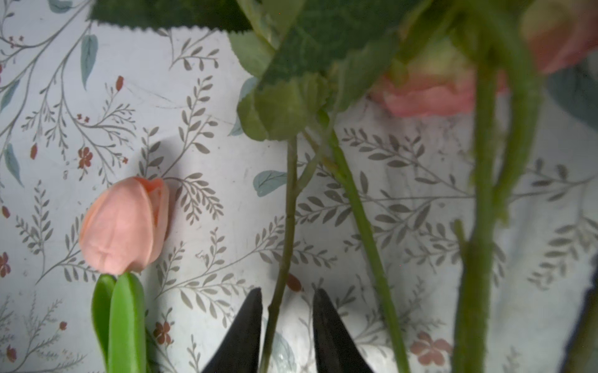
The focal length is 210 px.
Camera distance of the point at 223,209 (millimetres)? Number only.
113
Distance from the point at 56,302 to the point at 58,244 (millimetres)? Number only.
37
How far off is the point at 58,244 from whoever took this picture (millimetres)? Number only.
142
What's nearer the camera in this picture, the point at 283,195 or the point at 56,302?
point at 283,195
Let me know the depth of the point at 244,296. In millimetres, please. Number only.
110
